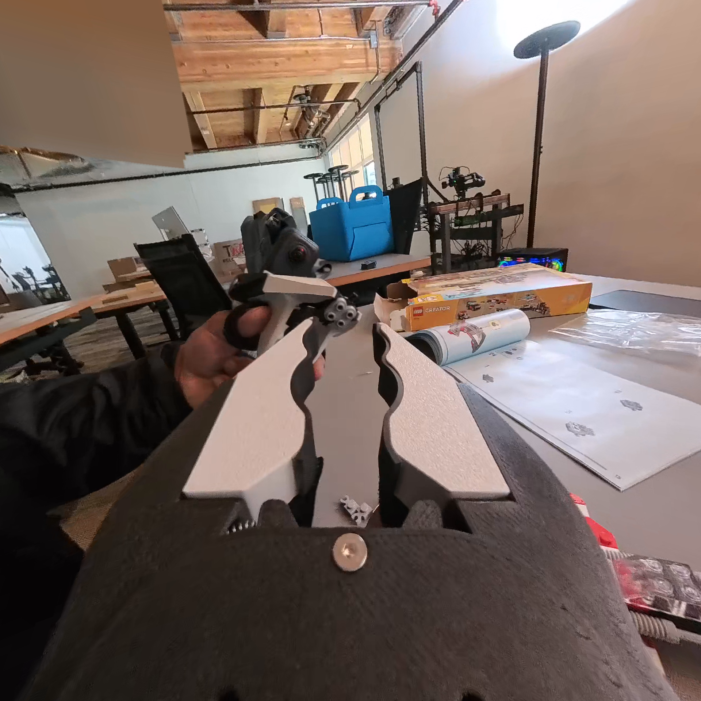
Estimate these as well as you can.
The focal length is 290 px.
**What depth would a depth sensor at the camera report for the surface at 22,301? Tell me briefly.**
Looks like 433 cm.

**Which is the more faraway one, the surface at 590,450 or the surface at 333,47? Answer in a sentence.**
The surface at 333,47 is further.

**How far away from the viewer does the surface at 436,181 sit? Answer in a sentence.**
It's 398 cm away.

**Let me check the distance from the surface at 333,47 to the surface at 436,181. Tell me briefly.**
~225 cm

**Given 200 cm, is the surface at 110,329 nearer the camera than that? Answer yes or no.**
No

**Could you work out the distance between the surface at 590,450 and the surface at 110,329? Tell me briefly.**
Around 580 cm, point to point.

